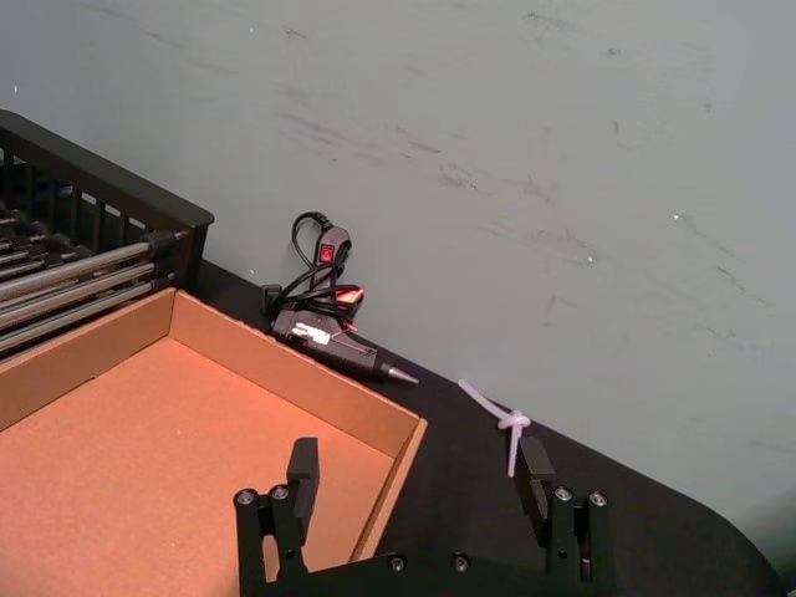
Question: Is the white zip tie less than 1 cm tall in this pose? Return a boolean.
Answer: false

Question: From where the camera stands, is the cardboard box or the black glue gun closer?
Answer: the cardboard box

